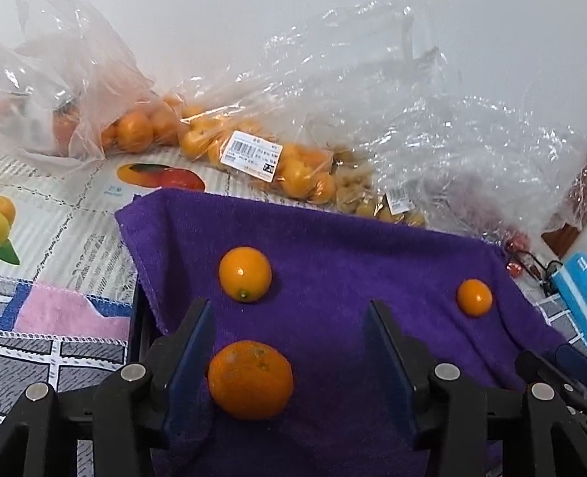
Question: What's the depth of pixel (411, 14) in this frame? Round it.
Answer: Pixel (411, 14) sits 25 cm from the camera.

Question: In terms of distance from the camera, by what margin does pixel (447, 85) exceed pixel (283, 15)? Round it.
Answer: The distance from the camera to pixel (447, 85) minus the distance to pixel (283, 15) comes out to 6 cm.

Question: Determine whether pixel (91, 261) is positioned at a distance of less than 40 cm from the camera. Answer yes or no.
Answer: yes

